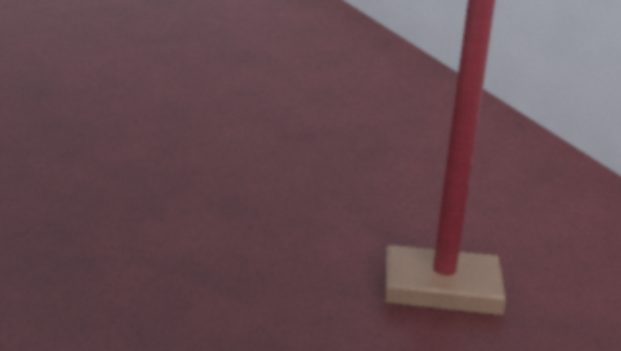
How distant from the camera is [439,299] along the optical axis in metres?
0.66

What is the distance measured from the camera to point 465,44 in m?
0.61

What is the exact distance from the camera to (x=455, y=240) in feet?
2.17

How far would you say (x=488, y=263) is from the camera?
69.1 centimetres

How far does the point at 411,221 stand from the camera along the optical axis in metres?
0.77

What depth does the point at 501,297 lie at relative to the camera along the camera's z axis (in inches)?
25.90

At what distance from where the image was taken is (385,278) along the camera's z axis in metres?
0.69

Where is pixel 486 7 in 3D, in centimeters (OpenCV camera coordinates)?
(9.8, -9.5, 59.3)

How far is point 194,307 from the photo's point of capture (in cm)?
64.7

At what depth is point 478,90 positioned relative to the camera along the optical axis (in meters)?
0.62
